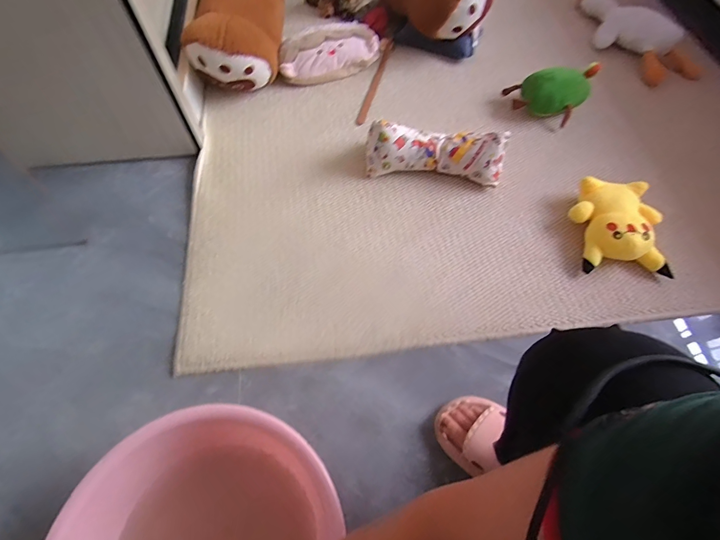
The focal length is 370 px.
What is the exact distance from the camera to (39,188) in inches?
34.52

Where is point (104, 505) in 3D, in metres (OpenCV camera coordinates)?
(-0.352, 0.325, 0.505)

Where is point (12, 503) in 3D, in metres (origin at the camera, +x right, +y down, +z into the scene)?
(-0.539, 0.363, 0.569)

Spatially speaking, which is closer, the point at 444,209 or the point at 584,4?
the point at 444,209

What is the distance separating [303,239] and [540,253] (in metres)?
0.514

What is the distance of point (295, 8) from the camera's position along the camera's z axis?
4.131 ft

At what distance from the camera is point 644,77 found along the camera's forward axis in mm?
1178

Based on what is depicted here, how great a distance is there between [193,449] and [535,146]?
103.9 cm

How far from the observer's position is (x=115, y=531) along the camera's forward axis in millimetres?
512

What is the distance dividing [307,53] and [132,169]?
565 millimetres

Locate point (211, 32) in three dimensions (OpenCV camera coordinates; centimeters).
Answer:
(-35.6, -56.8, 87.5)

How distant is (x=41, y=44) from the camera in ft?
2.191

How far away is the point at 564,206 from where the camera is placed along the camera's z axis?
879 mm

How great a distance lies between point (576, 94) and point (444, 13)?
16.66 inches

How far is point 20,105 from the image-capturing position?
0.726m

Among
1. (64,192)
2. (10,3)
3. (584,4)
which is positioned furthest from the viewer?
(584,4)

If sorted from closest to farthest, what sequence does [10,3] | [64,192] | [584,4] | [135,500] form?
1. [135,500]
2. [10,3]
3. [64,192]
4. [584,4]

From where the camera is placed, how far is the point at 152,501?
0.550 metres

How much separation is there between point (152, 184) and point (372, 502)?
82.5cm

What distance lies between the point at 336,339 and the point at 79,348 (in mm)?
470

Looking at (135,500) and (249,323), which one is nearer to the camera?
(135,500)

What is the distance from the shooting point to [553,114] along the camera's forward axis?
3.273 feet

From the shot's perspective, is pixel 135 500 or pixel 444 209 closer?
pixel 135 500
